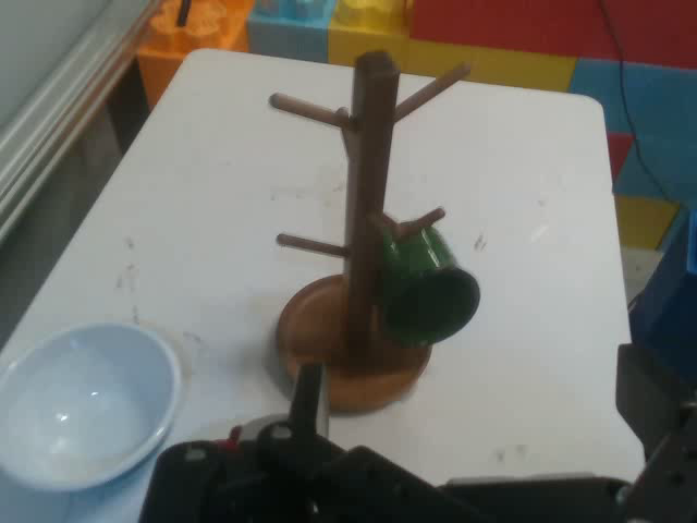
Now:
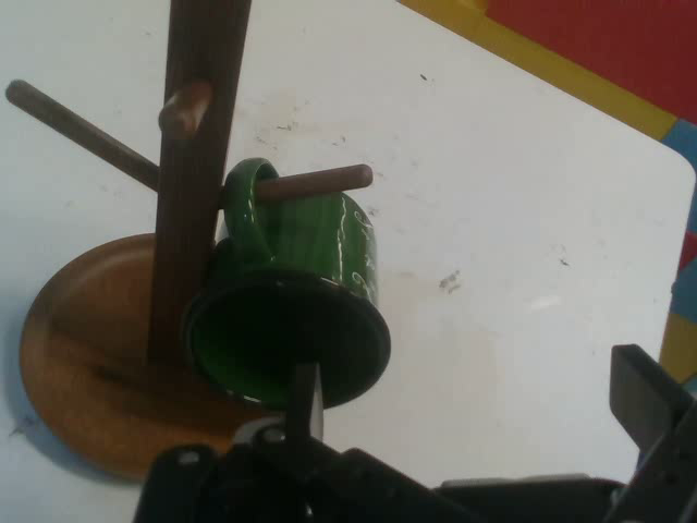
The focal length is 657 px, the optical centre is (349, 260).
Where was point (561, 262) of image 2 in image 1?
[539, 203]
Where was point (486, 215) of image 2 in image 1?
[481, 192]
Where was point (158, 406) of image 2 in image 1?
[362, 369]
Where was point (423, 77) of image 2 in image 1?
hidden
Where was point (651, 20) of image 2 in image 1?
[532, 0]
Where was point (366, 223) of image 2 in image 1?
[436, 232]
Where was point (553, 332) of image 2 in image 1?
[550, 248]
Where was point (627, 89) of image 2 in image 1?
[533, 52]
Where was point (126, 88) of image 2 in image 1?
[236, 203]
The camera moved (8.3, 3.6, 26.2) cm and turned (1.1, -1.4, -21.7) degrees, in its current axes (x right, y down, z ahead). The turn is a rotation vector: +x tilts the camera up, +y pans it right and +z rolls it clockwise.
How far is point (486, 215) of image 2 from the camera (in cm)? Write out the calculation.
Match in image 1: (481, 192)
Lens distortion: small
With the camera's turn undone = (481, 192) rotated by (-1.1, 1.4, 21.7) degrees = (511, 261)
Parallax in y = 261 - 215 = 46 px
Pixels from centre = 261 - 260 = 1 px
Depth = (focal length * move down - pixels from centre * move ahead) / parallax = (657 * 3.6 - 1 * 26.2) / 46 = (2365.2 - 26.2) / 46 = 2339 / 46 = 50.8 cm
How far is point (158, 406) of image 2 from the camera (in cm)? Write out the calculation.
Match in image 1: (362, 369)
Lens distortion: small
With the camera's turn undone = (362, 369) rotated by (-1.1, 1.4, 21.7) degrees = (334, 382)
Parallax in x = 334 - 158 = 176 px
Pixels from centre = 334 - 349 = -15 px
Depth = (focal length * move right - pixels from centre * move ahead) / parallax = (657 * 8.3 - (-15) * 26.2) / 176 = (5453.1 - (-393)) / 176 = 5846.1 / 176 = 33.2 cm
